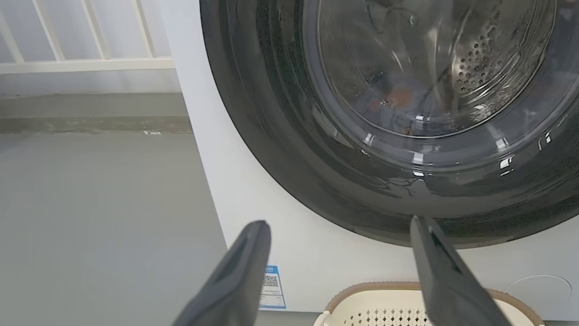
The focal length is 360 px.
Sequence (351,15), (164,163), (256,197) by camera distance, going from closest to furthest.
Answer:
(351,15)
(256,197)
(164,163)

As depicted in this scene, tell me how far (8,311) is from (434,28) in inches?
33.07

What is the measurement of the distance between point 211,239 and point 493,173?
0.60 m

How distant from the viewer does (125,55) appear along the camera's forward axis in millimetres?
1238

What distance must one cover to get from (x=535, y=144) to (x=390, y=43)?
185mm

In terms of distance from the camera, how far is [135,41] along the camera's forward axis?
1.20m

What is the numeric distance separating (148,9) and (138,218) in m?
0.63

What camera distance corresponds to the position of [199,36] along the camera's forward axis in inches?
14.63

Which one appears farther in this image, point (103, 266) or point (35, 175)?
point (35, 175)

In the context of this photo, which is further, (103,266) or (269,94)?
(103,266)

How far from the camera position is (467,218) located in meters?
0.37

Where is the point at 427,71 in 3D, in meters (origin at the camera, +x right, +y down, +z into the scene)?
(0.146, -0.097, 0.359)

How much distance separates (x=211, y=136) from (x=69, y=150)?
103.7cm

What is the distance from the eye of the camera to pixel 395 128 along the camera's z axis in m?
0.39

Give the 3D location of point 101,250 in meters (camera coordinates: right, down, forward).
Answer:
(-0.390, 0.184, 0.807)

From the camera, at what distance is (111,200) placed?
0.97 m

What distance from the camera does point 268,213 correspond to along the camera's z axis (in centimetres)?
47.7

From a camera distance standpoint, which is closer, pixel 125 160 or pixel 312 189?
pixel 312 189

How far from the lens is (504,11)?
0.31m

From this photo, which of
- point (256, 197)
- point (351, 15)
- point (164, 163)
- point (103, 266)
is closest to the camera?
point (351, 15)

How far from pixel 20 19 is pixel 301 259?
127.9 cm

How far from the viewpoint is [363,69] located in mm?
372

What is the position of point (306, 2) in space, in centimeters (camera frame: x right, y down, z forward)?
(1.6, -15.4, 34.1)
